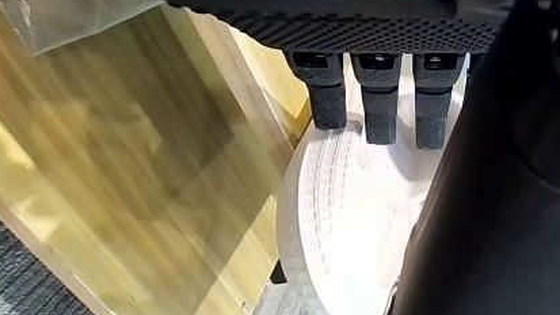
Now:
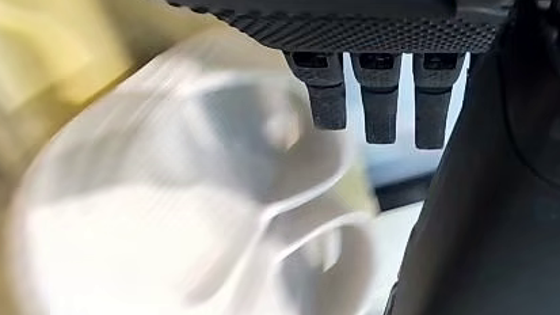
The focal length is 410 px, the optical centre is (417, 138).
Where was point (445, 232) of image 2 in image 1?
on the gripper
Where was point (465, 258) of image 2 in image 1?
on the gripper
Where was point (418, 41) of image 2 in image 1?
on the gripper
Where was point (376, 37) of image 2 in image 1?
on the gripper
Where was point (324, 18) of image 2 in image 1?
on the gripper
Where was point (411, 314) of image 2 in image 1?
on the gripper
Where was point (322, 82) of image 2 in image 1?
on the gripper
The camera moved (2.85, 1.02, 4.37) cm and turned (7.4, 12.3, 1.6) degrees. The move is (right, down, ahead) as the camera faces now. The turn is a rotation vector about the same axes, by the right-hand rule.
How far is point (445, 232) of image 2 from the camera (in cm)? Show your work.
In image 1: it moves with the camera, so can't triangulate
Depth ≈ 7.3 cm
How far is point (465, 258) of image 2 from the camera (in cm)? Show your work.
In image 1: it moves with the camera, so can't triangulate
Depth ≈ 7.1 cm
